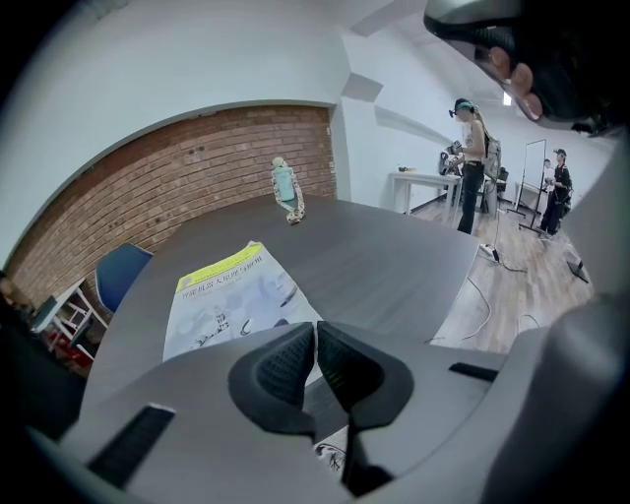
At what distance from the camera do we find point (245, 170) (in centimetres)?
105.4

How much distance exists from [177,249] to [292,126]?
4.191 feet

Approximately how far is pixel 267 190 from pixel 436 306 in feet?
4.333

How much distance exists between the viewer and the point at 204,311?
179 mm

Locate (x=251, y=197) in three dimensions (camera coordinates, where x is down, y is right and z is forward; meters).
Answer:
(-0.420, -0.523, 1.160)

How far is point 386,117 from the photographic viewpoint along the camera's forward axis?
145.9 cm

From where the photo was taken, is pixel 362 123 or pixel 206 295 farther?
pixel 362 123

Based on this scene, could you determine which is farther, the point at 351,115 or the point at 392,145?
the point at 392,145

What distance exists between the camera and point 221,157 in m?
0.923

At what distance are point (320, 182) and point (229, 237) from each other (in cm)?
121.4

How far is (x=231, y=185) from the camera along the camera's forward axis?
1.041 meters

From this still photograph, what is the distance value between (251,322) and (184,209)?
1.237 meters

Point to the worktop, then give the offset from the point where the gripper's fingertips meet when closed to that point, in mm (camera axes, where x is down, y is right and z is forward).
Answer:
(413, 265), offset (-24, 156, 110)

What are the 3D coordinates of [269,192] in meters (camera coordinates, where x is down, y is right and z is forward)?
(-0.478, -0.389, 1.222)

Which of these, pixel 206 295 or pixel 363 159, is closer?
pixel 206 295

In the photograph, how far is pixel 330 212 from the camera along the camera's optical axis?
20.43 inches

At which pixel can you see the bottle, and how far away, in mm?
(286,189), 795 mm

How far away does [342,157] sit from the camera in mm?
1306

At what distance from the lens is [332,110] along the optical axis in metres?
1.118
